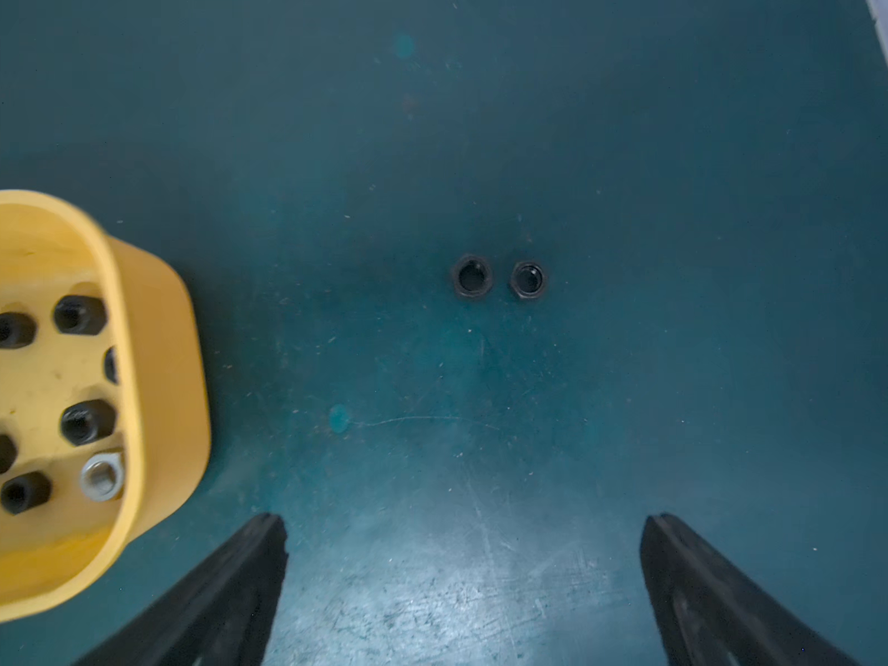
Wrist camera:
### Sideways adjustment for the small black nut @ <80, 317>?
Left by 22.0 centimetres

### distance from camera to the small black nut @ <80, 317>?
21.9 centimetres

